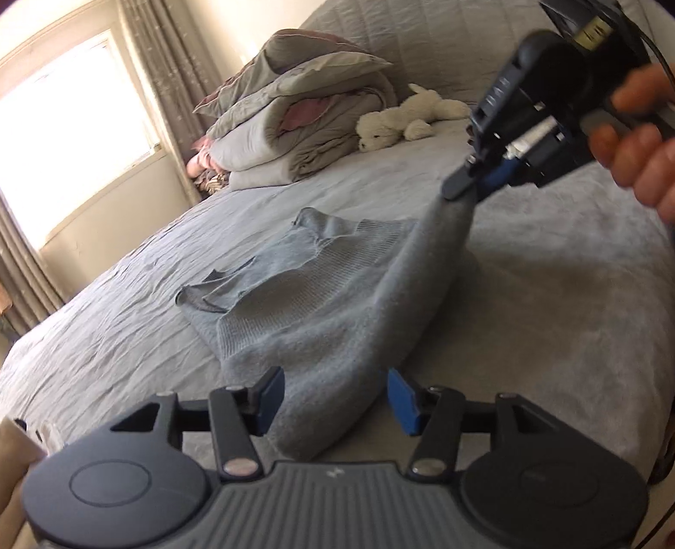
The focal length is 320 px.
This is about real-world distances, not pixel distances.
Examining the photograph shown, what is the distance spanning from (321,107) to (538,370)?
898 mm

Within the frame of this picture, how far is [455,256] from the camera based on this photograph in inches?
8.08

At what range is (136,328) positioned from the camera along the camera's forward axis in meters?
0.46

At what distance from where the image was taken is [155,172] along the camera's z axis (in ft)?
7.12

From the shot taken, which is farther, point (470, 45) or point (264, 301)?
point (470, 45)

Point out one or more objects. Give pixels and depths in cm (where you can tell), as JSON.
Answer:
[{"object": "window", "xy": [60, 136]}, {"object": "grey knit sweater", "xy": [322, 287], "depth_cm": 28.9}, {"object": "white plush toy", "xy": [408, 119], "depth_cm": 76.8}, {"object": "grey bed", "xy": [124, 317], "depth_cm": 53.4}]

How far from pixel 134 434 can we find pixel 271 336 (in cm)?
18.4

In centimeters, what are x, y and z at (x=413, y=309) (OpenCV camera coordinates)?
(4.4, 2.0, 18.2)

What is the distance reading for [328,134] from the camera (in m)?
0.89

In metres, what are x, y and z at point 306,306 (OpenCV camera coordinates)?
(-0.026, 0.027, 0.273)

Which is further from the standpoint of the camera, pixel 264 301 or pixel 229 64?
pixel 229 64

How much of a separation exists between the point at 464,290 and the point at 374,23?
1184mm

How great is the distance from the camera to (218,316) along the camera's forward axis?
0.34 metres

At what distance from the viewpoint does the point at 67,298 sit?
5.953ft

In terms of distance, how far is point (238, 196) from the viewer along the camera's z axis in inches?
44.03

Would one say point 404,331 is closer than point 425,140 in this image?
Yes

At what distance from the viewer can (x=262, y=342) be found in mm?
232

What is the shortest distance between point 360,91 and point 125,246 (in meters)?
2.13
